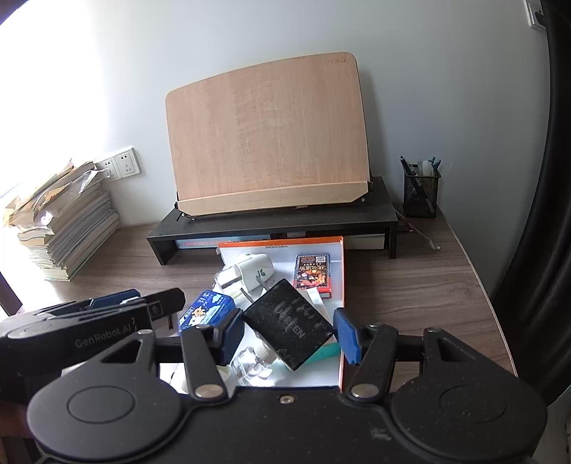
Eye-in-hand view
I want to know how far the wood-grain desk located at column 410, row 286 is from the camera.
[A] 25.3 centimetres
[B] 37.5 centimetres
B
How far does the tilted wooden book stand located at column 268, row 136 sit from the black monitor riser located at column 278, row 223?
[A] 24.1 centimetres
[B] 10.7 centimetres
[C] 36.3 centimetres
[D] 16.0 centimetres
D
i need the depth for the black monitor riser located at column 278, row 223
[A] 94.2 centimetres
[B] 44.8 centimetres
B
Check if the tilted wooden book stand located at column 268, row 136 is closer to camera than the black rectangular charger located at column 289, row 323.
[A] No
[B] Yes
A
